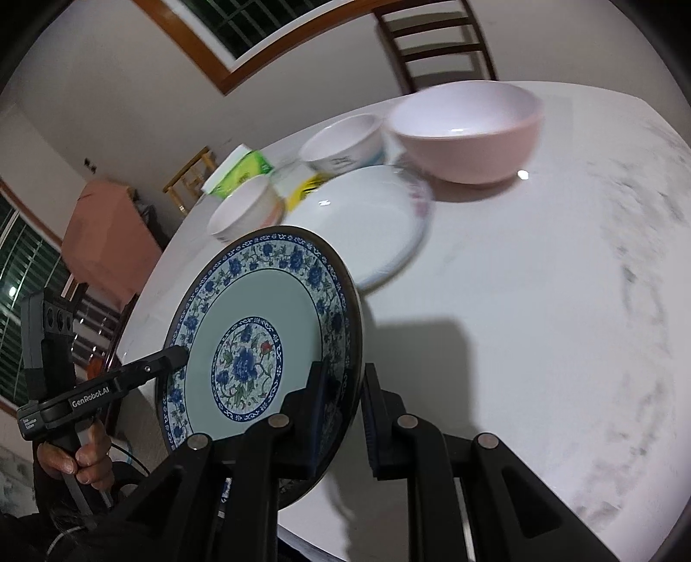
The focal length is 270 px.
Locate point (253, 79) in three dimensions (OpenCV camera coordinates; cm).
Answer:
(-41.3, -103.1, 87.9)

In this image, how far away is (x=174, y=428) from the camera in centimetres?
16.4

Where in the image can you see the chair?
[435, 44]

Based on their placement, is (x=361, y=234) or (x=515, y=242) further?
(x=361, y=234)

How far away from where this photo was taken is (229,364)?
0.18 m

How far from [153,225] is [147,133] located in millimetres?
1109

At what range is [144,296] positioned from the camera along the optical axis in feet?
1.91

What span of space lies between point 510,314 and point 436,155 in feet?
0.42

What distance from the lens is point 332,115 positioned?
102.1 cm

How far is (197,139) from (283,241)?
165.2 centimetres

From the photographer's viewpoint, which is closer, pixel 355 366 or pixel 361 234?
pixel 355 366

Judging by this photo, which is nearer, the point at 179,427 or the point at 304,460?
the point at 304,460

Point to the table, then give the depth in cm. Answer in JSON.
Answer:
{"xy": [539, 302], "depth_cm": 14.5}

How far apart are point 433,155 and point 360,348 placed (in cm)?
15.8

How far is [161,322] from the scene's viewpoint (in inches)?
16.66

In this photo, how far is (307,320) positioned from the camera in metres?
0.15

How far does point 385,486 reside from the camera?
0.13 meters

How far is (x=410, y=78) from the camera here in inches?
27.54

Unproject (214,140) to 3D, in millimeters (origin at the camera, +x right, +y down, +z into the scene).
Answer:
(-752, -939, 1241)
